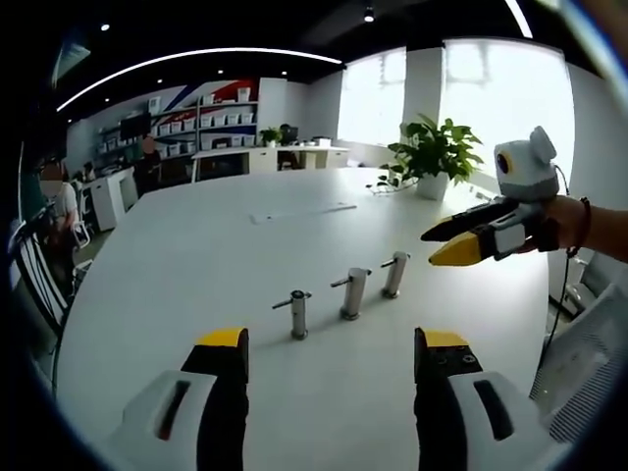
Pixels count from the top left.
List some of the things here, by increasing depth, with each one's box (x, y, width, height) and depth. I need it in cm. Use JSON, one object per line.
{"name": "silver metal cylinder", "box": [331, 268, 41, 52], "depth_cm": 21.5}
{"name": "silver metal cylinder", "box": [382, 251, 28, 48], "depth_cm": 25.5}
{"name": "green potted plant", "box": [377, 114, 106, 86], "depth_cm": 70.3}
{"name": "white desk", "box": [191, 145, 158, 38], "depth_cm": 266.0}
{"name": "green potted plant", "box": [260, 128, 22, 19], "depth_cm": 304.8}
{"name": "white storage bin", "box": [183, 118, 12, 13], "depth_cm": 358.6}
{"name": "white storage bin", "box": [168, 142, 13, 14], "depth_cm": 365.0}
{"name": "white storage bin", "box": [200, 115, 12, 13], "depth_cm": 377.2}
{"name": "white storage bin", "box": [237, 87, 13, 15], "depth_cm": 398.2}
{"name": "white storage bin", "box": [227, 114, 12, 12], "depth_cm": 412.6}
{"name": "white storage bin", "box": [232, 136, 10, 11], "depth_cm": 439.5}
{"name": "white storage bin", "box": [242, 135, 13, 12], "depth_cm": 452.7}

